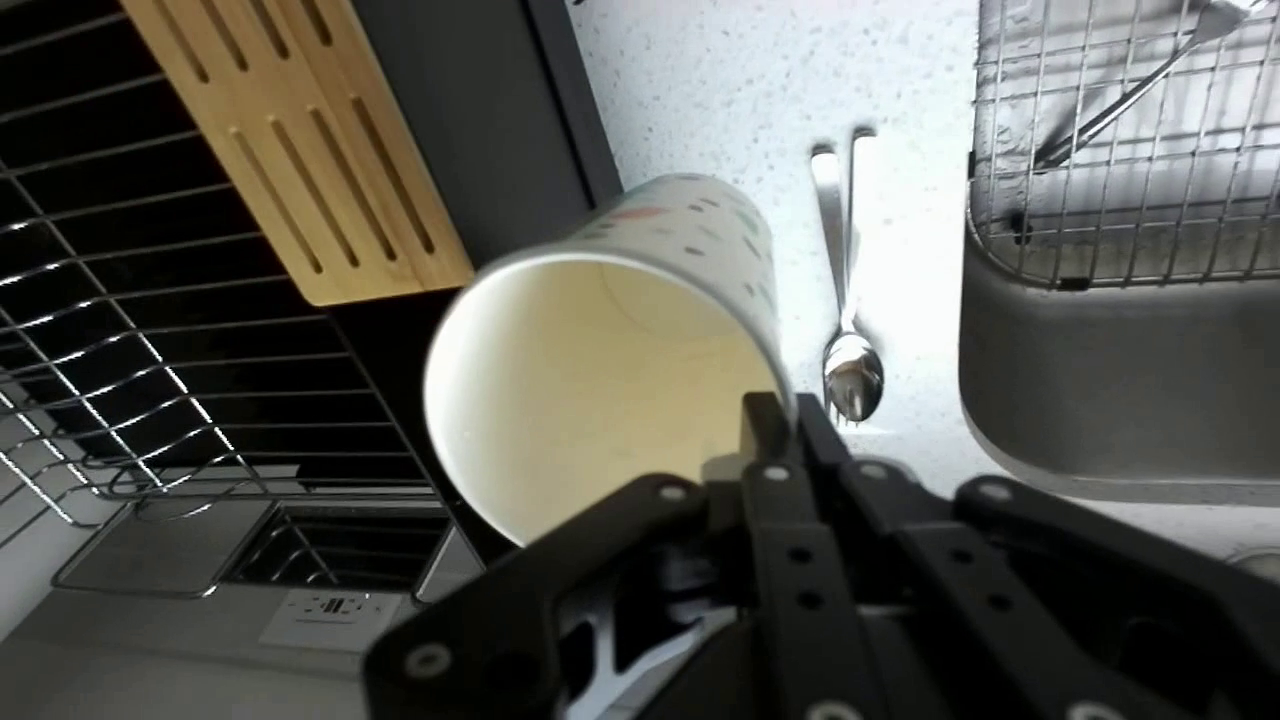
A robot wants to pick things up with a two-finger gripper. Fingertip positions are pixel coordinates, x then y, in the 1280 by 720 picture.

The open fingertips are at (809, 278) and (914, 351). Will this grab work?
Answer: No

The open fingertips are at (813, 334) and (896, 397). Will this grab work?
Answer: Yes

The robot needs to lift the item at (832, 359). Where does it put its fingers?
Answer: [[812, 379], [891, 339]]

